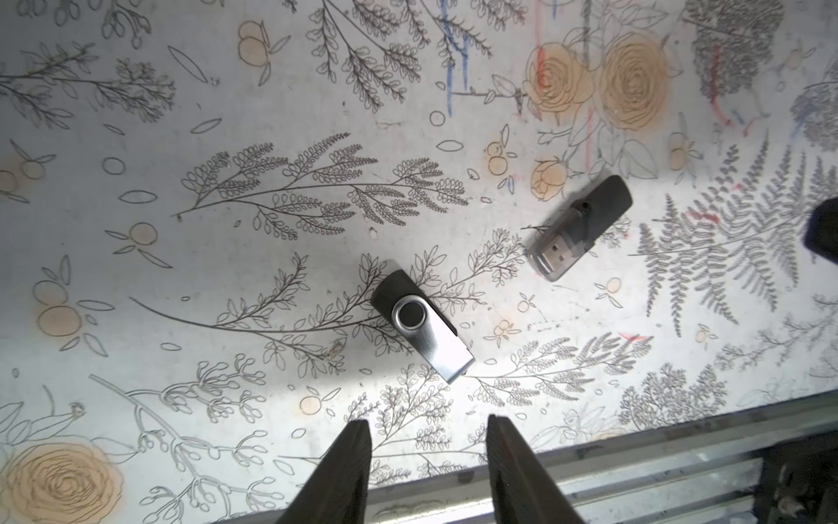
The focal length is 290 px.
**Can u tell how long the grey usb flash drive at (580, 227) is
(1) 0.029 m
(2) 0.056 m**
(2)

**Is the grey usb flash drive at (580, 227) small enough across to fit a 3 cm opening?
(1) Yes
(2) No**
(1)

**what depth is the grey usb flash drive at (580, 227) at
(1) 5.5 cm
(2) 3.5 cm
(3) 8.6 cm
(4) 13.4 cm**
(4)

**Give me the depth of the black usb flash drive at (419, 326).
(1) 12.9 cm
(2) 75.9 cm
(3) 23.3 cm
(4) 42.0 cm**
(1)

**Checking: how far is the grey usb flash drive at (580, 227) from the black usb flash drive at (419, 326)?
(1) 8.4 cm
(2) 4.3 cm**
(1)

